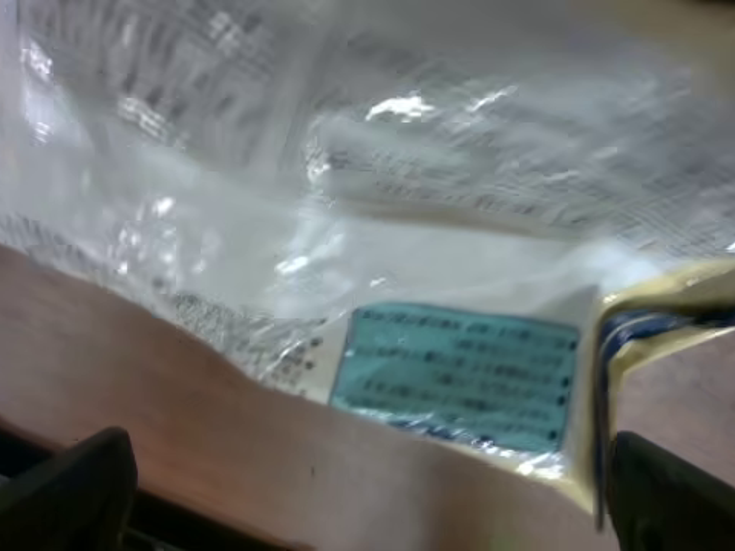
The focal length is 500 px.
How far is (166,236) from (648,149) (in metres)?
0.133

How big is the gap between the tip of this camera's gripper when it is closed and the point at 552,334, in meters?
0.064

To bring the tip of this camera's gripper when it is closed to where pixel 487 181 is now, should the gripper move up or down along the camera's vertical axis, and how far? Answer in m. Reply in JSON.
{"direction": "up", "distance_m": 0.057}

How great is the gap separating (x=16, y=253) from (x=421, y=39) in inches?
6.62

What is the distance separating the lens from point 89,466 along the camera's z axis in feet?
0.263

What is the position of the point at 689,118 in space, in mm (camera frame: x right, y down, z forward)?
(65, -32, 100)

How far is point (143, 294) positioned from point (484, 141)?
13.0 cm

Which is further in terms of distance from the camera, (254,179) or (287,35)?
(254,179)

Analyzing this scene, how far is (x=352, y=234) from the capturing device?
0.139m

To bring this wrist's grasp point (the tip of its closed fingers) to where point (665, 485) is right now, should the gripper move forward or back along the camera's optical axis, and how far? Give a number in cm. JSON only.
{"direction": "back", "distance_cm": 1.9}

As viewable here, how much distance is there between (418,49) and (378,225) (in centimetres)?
4.8

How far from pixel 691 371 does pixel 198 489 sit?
0.254 m

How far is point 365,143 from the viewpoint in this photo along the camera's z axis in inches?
4.70

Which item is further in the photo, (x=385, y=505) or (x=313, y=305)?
(x=385, y=505)

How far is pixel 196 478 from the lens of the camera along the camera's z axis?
0.273 meters

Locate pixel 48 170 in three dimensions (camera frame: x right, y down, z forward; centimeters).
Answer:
(-9.7, -3.2, 15.0)

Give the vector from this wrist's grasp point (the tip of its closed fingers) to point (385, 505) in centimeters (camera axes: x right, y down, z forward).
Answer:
(0.9, 7.8, 14.7)

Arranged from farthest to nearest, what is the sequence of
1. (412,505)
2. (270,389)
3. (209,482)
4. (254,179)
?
(209,482)
(412,505)
(270,389)
(254,179)

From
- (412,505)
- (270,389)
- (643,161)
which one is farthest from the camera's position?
(412,505)

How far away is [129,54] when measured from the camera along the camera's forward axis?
0.392ft

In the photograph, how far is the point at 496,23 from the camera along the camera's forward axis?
3.84 inches

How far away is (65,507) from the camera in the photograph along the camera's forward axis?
2.92 inches

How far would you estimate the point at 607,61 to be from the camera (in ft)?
0.319

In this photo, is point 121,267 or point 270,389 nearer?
point 121,267

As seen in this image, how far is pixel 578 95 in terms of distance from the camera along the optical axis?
4.03 inches

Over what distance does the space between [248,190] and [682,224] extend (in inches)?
4.26

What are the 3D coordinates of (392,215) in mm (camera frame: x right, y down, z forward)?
(7, -16, 133)
